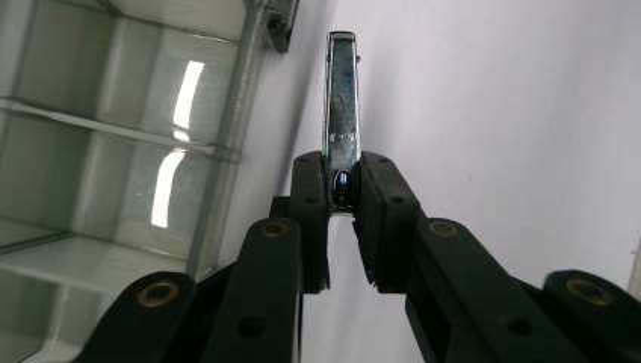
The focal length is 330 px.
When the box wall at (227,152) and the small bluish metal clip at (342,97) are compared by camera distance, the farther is the box wall.
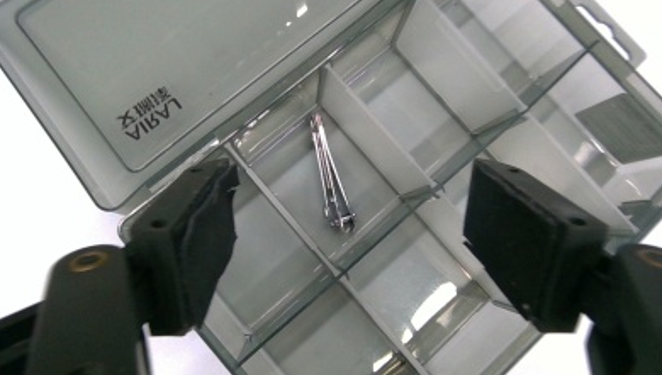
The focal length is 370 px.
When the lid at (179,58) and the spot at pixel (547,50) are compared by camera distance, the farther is the spot at pixel (547,50).
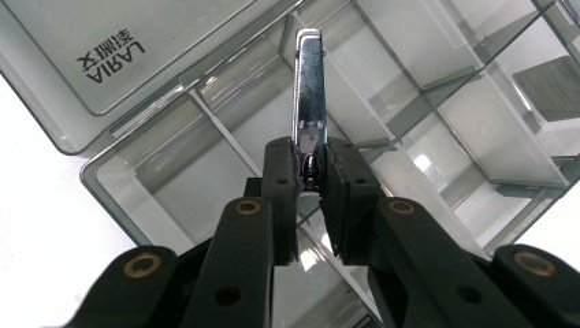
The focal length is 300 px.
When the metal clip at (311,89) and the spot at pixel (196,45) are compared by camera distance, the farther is the spot at pixel (196,45).
